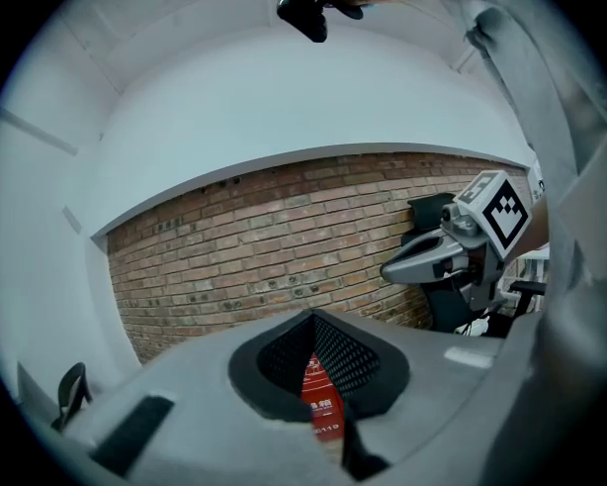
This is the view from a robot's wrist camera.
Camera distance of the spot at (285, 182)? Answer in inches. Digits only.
26.6
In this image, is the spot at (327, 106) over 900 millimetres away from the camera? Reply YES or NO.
NO
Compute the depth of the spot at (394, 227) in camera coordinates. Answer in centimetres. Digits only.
68.1
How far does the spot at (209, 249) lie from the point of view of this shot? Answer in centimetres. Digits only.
65.9
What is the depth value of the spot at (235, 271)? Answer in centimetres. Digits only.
66.0
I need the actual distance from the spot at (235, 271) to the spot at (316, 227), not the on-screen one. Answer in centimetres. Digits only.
43.1
